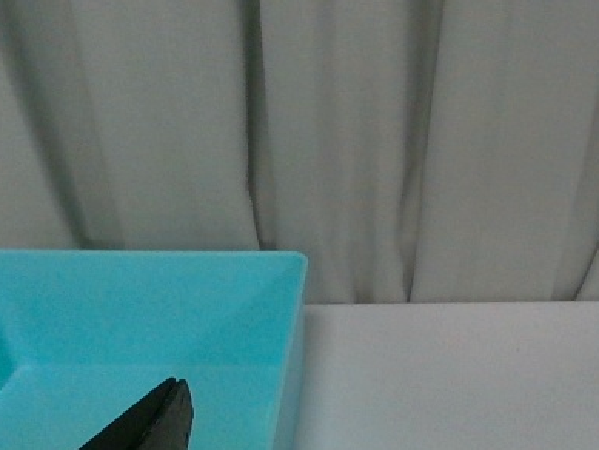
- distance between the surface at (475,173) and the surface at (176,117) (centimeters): 21.7
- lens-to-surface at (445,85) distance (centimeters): 41.1
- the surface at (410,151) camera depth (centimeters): 45.6
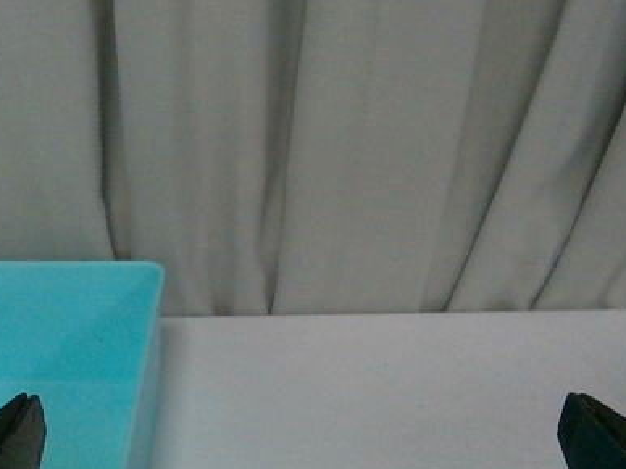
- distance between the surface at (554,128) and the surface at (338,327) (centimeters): 21.7
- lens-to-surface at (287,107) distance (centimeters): 44.6
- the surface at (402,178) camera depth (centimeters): 47.5
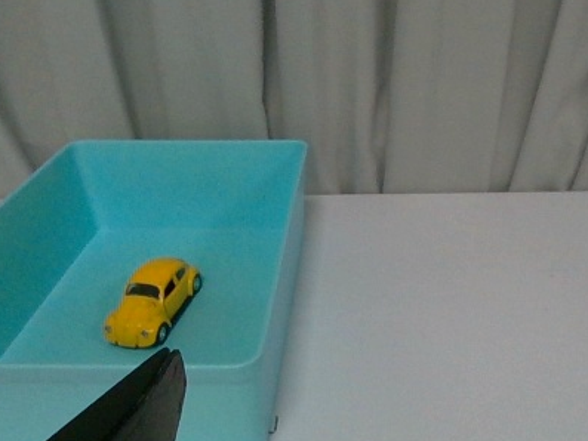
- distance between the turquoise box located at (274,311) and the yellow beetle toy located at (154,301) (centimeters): 13.6
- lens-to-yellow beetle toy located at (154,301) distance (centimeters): 46.3
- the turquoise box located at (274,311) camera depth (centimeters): 36.6
